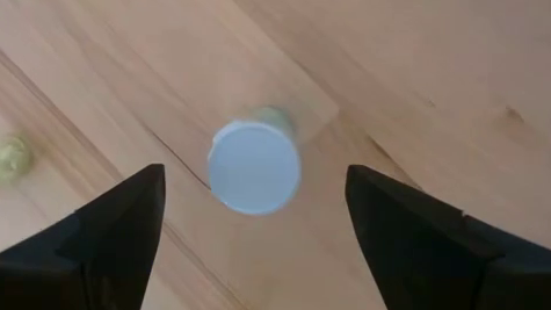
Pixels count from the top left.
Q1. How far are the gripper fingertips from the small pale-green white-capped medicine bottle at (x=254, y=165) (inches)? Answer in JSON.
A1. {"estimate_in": 0.2}

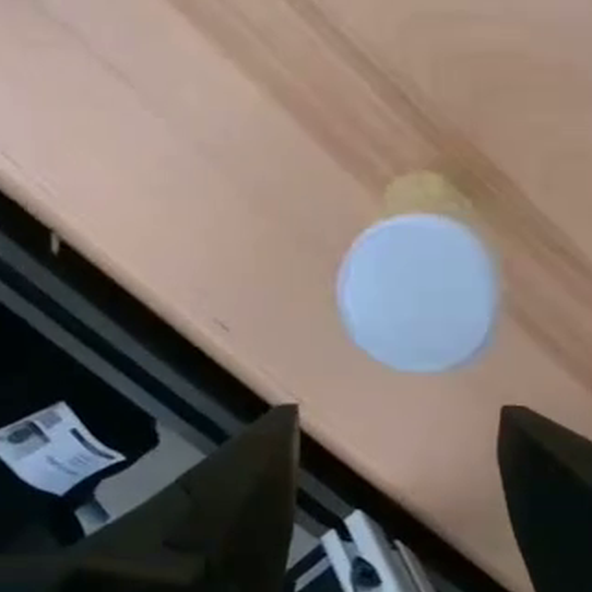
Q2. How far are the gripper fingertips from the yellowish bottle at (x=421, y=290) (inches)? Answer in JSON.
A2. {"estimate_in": 1.1}

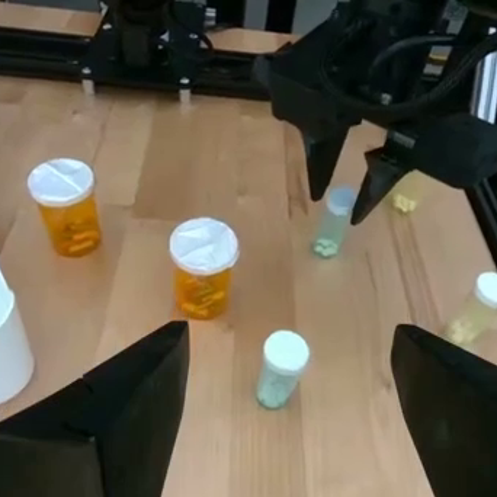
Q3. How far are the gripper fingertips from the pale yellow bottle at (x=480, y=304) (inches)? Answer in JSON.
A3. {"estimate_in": 10.5}

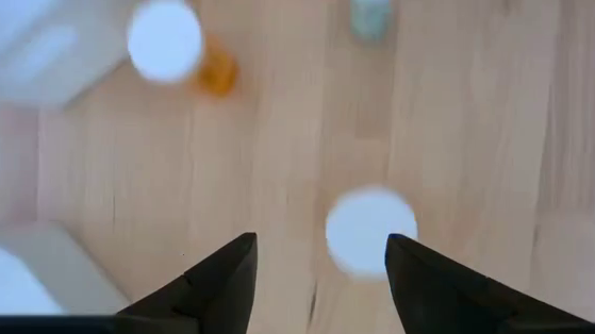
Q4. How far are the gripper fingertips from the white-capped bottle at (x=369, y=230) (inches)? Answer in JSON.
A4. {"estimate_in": 2.8}

